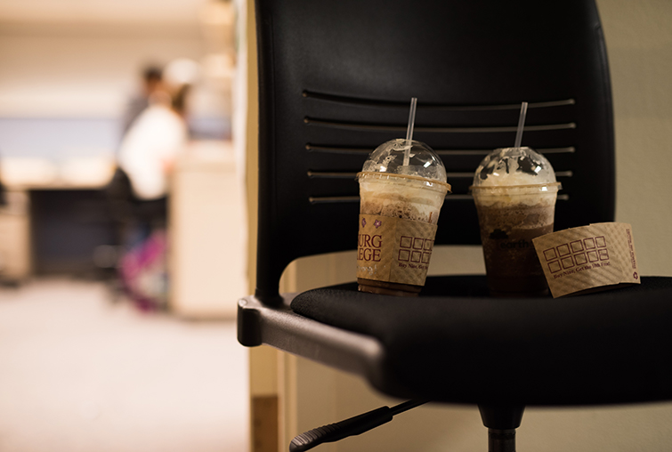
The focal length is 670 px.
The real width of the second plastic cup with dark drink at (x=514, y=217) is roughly 0.09 metres.
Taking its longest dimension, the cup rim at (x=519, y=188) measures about 0.10 metres.
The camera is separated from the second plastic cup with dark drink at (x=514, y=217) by 0.75 metres.
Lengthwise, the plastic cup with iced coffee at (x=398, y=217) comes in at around 0.16 metres.
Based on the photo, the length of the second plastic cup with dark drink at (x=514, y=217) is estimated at 0.17 metres.
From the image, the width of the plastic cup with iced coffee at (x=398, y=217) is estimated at 0.08 metres.
